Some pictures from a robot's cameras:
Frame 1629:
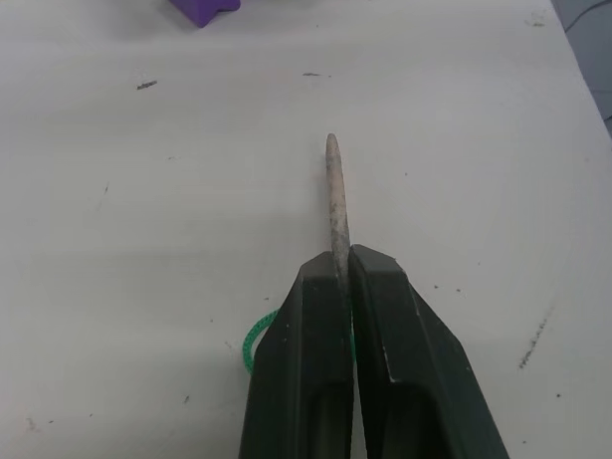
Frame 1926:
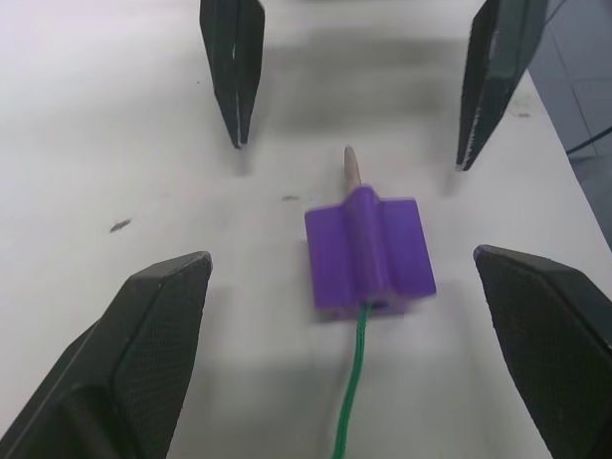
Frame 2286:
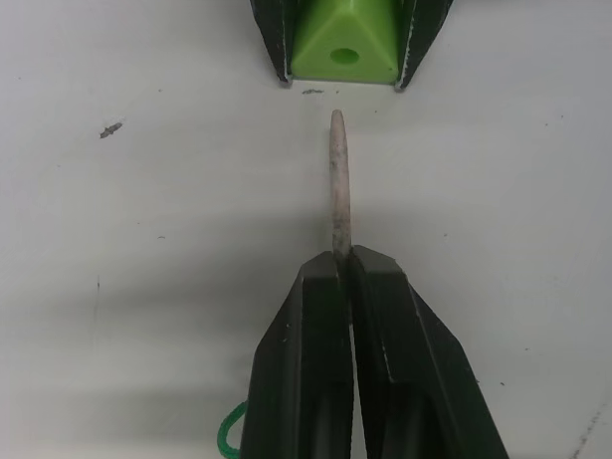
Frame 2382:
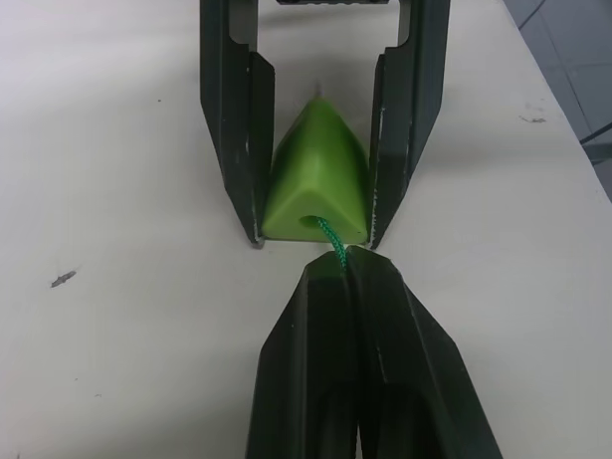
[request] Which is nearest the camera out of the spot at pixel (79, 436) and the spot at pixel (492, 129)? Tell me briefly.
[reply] I'd say the spot at pixel (79, 436).
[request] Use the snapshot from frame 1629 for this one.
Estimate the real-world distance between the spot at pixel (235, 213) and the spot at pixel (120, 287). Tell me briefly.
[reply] 4 cm
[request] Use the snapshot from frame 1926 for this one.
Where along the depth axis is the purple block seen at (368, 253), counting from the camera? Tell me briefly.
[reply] 10 cm, roughly.
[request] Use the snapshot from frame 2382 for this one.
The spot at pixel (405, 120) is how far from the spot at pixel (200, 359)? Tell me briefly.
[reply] Best guess: 8 cm.
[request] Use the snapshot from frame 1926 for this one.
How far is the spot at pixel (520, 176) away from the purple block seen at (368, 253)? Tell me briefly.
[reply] Around 7 cm.
